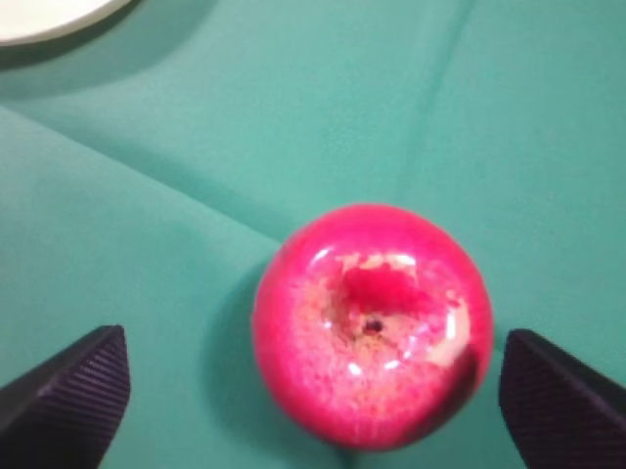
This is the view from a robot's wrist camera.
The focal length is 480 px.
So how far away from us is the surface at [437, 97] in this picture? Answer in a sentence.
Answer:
Seen from the camera, the surface at [437, 97] lies at a depth of 21.3 cm.
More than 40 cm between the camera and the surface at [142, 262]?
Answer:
No
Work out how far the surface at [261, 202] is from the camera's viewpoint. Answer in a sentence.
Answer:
The estimated depth of the surface at [261, 202] from the camera is 20.7 cm.
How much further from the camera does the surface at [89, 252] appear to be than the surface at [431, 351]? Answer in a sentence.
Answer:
The surface at [89, 252] is farther from the camera than the surface at [431, 351] by 7.1 cm.
